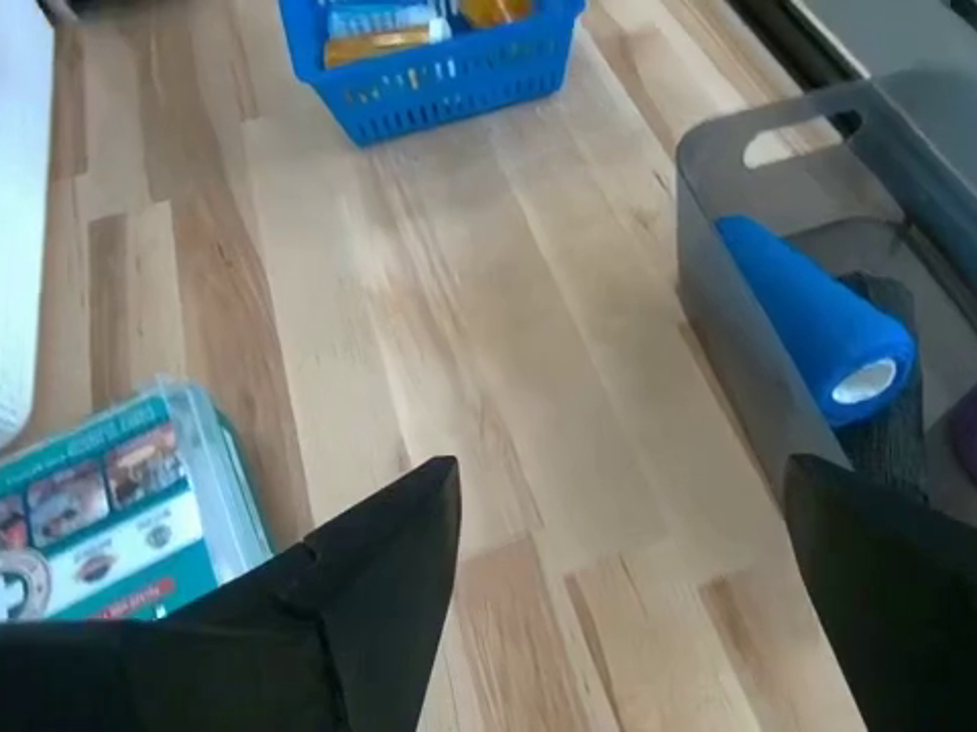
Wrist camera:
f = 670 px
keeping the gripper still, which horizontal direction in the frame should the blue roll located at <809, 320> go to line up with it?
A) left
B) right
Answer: A) left
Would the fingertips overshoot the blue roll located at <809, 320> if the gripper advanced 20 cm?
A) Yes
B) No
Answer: A) Yes
